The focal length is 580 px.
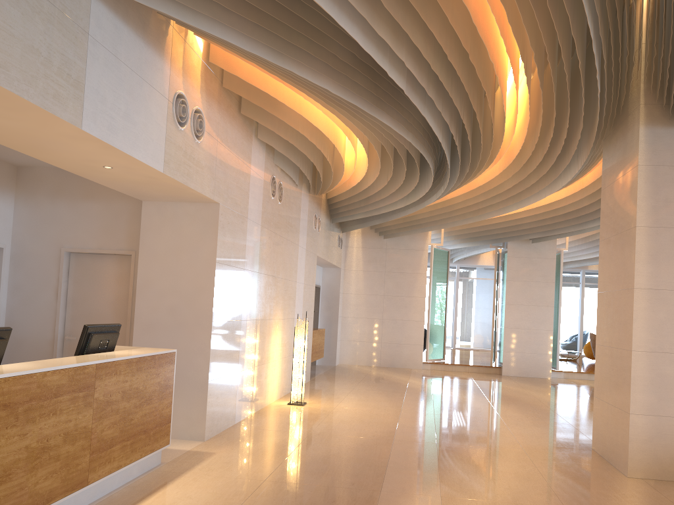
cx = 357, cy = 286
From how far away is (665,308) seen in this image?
5798mm

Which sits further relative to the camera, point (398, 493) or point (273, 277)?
point (273, 277)

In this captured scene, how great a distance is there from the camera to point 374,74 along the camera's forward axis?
225 inches

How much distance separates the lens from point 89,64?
12.8 ft

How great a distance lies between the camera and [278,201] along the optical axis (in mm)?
8859

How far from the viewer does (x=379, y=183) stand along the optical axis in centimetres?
1083

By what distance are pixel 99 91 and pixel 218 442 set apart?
12.5 feet

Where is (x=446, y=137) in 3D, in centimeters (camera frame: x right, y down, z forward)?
(111, -184, 722)

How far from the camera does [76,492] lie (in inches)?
157

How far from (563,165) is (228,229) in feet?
15.2

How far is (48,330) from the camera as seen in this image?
6797 millimetres

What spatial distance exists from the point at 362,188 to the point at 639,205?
6162 mm

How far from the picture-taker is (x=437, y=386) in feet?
40.3

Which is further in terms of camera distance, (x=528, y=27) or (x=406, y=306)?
(x=406, y=306)

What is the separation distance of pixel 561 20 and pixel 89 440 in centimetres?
473

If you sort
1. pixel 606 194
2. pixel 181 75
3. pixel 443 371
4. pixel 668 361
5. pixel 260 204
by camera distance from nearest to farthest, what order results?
pixel 181 75 < pixel 668 361 < pixel 606 194 < pixel 260 204 < pixel 443 371

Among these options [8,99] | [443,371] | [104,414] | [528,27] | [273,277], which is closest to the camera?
[8,99]

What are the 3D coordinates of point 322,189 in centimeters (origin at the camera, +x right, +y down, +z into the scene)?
(-72, -199, 1193)

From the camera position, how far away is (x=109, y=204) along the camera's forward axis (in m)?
6.78

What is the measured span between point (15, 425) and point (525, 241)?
13748mm

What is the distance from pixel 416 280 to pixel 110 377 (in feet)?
39.8

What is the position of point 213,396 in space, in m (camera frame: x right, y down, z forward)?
(-1.60, 1.23, 6.51)

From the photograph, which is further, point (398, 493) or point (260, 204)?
point (260, 204)
